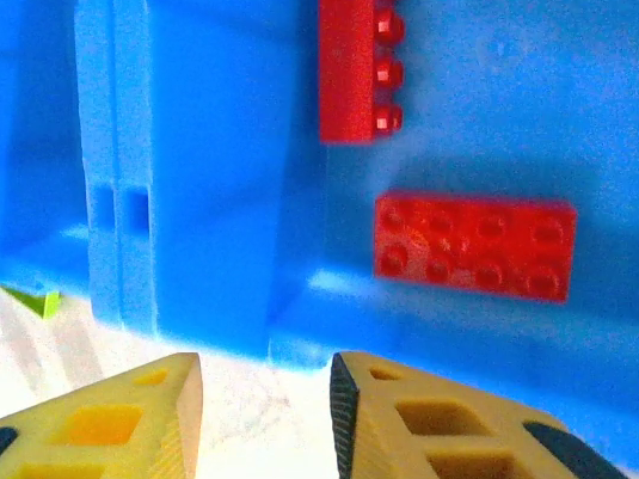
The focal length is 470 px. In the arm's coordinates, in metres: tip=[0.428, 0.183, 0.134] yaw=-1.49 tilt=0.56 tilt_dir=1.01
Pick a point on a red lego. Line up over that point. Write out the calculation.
Red lego: at (495, 246)
Where the gripper would land: (378, 262)
Error right in the picture ≈ 0.039 m
Error up in the picture ≈ 0.010 m
Picture right, in the arm's axes = (cos(yaw), sin(yaw)) = (cos(-1.49), sin(-1.49)) = (0.081, -0.997)
Picture up, in the arm's axes = (-sin(yaw), cos(yaw)) = (0.997, 0.081)
Move = error right * picture right + error up * picture up = 0.039 * (0.081, -0.997) + 0.010 * (0.997, 0.081) = (0.013, -0.038) m
Goal = tip + move = (0.428, 0.183) + (0.013, -0.038) = (0.441, 0.145) m
Length of the move = sqrt(0.013^2 + (-0.038)^2) = 0.040 m
Lined up to begin with (within 0.02 m)? 0.040 >= 0.02, so no
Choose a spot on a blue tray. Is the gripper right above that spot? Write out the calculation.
Blue tray: at (189, 204)
Where the gripper would land: (378, 262)
Error right in the picture ≈ -0.032 m
Error up in the picture ≈ 0.030 m
Picture right, in the arm's axes = (cos(yaw), sin(yaw)) = (cos(-1.49), sin(-1.49)) = (0.081, -0.997)
Picture up, in the arm's axes = (-sin(yaw), cos(yaw)) = (0.997, 0.081)
Move = error right * picture right + error up * picture up = -0.032 * (0.081, -0.997) + 0.030 * (0.997, 0.081) = (0.027, 0.034) m
Goal = tip + move = (0.428, 0.183) + (0.027, 0.034) = (0.455, 0.217) m
Length of the move = sqrt(0.027^2 + 0.034^2) = 0.043 m
Lined up (within 0.02 m)? 0.043 >= 0.02, so no
